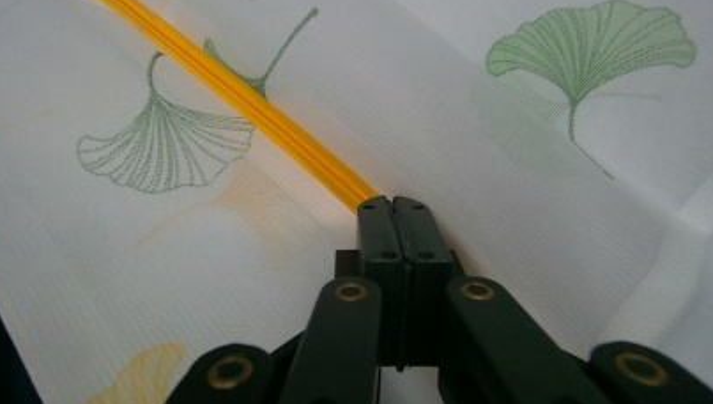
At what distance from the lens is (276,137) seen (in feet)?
0.411

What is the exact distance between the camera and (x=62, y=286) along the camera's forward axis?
0.104 meters

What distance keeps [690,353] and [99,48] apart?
0.224 m

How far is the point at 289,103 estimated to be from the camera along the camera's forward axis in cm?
14.6

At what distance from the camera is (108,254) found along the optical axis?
108mm

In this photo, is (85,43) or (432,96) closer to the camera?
(432,96)

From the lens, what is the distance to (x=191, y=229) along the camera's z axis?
0.362ft

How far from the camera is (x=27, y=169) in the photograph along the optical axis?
0.438 feet

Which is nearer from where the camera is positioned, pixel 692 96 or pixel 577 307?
pixel 577 307

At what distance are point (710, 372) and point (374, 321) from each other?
3.18 inches

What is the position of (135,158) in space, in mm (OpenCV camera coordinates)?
(-81, -16, 140)

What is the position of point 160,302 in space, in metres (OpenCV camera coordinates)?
(-0.051, 0.026, 0.099)

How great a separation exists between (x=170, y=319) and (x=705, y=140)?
0.523 feet

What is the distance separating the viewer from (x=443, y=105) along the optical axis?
13.2 centimetres

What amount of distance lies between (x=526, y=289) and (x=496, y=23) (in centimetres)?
9.6

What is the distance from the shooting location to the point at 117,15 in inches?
6.68

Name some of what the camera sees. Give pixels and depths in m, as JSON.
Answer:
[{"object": "orange zipper", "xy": [239, 96], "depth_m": 0.148}]

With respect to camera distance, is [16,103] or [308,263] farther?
[16,103]
